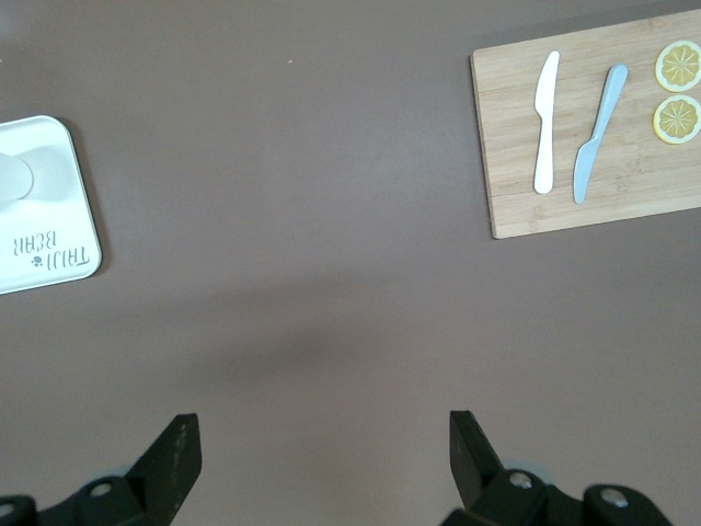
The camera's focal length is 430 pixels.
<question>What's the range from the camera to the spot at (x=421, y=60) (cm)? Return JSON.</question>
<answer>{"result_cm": 53.9}</answer>
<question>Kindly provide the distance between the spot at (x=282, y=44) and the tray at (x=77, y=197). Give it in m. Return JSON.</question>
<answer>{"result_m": 0.346}</answer>
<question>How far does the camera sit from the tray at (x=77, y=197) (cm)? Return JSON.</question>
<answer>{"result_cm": 57.4}</answer>
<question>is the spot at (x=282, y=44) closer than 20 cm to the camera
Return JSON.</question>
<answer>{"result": false}</answer>
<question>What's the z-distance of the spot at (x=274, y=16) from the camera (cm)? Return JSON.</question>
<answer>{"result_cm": 53.8}</answer>
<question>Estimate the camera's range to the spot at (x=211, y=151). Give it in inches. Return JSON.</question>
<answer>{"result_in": 22.2}</answer>
